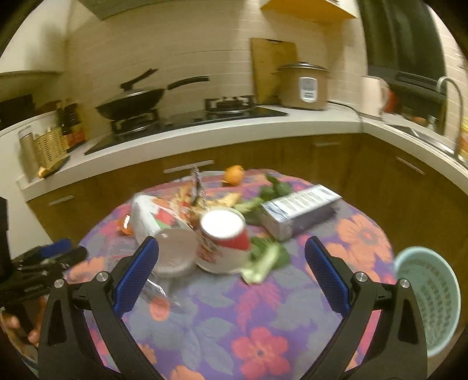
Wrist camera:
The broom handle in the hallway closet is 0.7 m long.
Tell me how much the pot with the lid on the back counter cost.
Can't tell from the photo.
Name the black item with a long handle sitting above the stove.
A frying pan or wok.
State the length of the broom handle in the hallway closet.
0.7 m
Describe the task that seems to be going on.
A gripper seems to be handling or sorting items on a kitchen table.
Tell me how wide the orange at pixel 234,175 is. A rough figure will do.
0.05 m.
